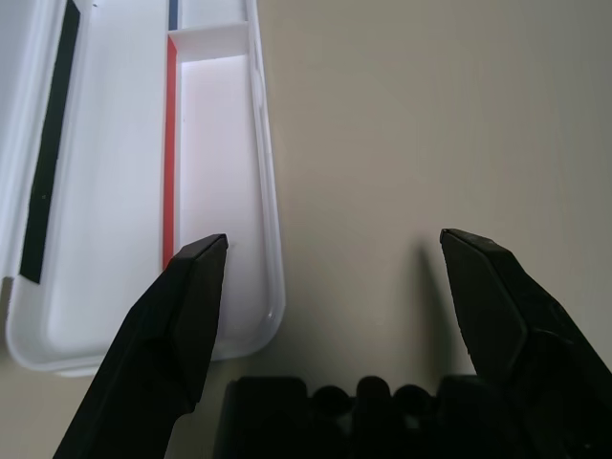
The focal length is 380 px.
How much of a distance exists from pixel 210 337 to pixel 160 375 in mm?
25

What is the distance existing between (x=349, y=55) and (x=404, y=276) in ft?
0.339

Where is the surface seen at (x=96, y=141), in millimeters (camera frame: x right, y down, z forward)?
(-87, -37, 157)

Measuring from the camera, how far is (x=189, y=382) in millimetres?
87

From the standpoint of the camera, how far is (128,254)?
13.9cm

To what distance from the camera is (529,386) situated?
3.05 inches

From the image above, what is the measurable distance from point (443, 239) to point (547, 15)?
143 millimetres

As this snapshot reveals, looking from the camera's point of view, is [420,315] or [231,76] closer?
[420,315]

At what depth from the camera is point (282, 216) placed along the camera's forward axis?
140 mm

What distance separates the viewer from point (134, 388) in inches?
2.76

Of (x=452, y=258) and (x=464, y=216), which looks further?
(x=464, y=216)

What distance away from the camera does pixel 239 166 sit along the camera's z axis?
153 millimetres

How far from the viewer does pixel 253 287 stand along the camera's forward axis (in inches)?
5.31

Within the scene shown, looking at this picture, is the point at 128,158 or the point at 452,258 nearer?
the point at 452,258

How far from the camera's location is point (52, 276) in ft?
0.449

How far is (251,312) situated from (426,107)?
0.109 m

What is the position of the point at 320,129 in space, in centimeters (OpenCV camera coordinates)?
(0.6, -4.1, 15.5)

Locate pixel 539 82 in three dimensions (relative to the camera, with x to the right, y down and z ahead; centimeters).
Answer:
(10.3, -6.4, 16.6)

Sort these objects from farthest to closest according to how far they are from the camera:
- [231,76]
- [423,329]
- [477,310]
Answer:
[231,76] > [423,329] > [477,310]

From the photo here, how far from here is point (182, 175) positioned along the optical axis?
0.154 meters

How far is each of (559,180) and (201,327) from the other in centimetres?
14.2

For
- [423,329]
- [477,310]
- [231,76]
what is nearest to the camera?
[477,310]

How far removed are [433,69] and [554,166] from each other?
0.065 m
